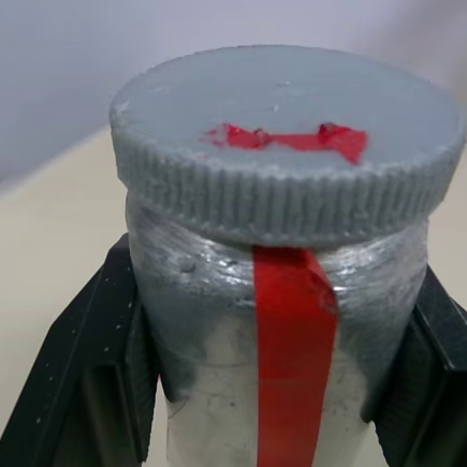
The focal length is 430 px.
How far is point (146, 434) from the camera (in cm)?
7.0
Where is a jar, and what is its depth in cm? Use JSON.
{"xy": [204, 381], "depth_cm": 6.3}
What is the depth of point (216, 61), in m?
0.075
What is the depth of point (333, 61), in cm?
7.4
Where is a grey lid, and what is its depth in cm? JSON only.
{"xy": [283, 91], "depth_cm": 6.5}
